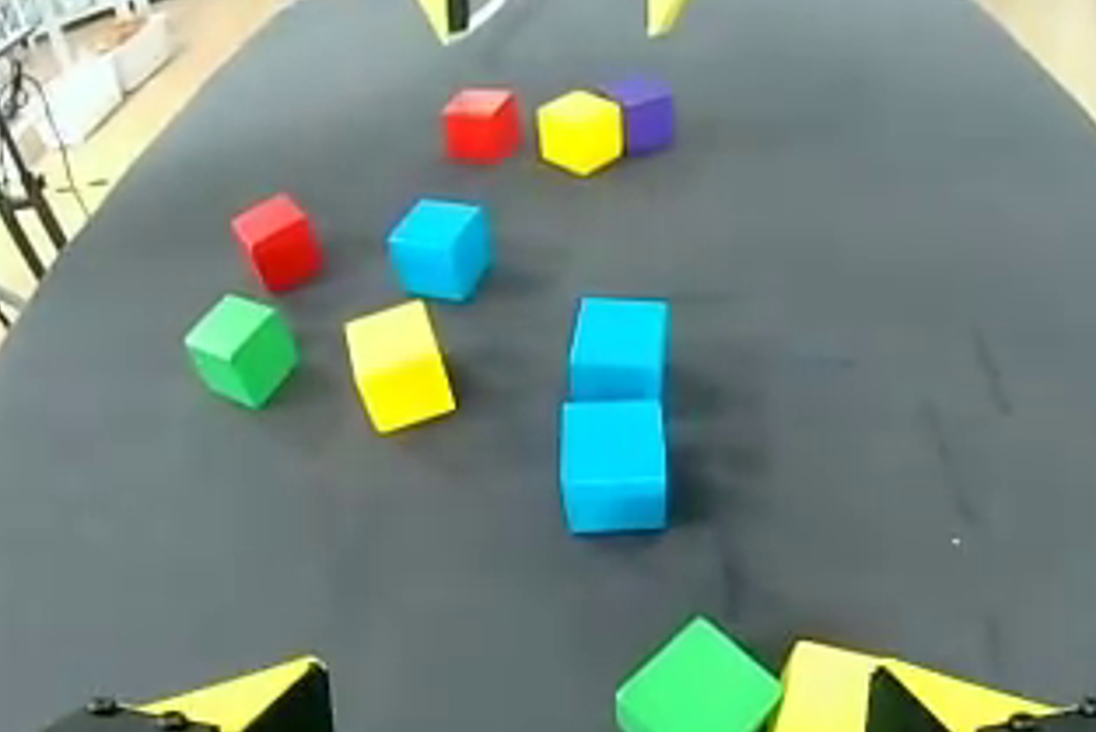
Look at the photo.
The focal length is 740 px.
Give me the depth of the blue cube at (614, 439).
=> 21.7 centimetres
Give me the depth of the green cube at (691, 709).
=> 16.5 centimetres
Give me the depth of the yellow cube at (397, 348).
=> 24.4 centimetres
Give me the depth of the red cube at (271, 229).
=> 29.6 centimetres
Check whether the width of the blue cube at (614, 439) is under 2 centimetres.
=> no
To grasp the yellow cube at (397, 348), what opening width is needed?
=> 2.9 centimetres
